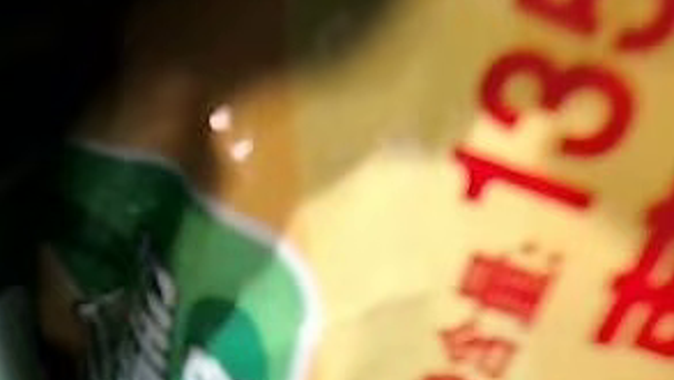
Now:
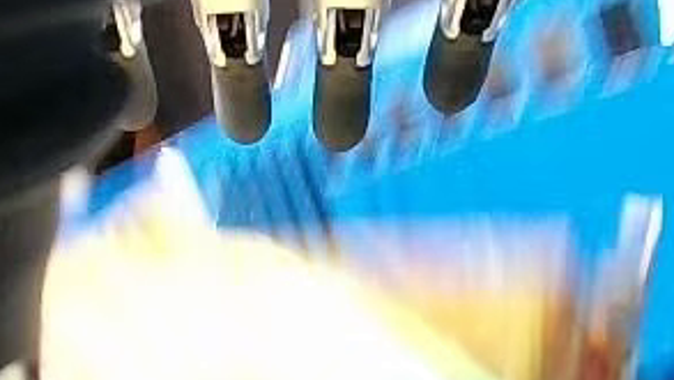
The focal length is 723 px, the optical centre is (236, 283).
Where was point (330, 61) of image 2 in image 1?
moved
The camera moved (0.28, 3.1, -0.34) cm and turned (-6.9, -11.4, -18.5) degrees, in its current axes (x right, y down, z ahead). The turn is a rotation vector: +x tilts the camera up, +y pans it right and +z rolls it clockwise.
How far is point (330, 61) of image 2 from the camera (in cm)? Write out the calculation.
Match in image 1: it moved, so can't triangulate
Estimated depth ≈ 15.9 cm
